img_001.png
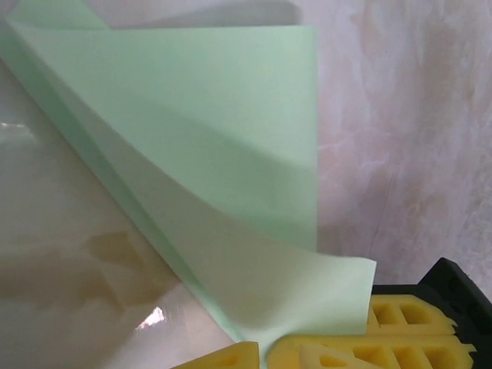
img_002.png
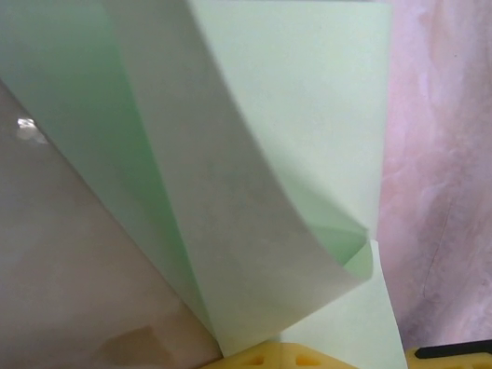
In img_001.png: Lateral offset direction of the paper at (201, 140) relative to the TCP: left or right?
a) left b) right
a

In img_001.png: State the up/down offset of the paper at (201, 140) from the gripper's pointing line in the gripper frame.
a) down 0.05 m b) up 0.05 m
b

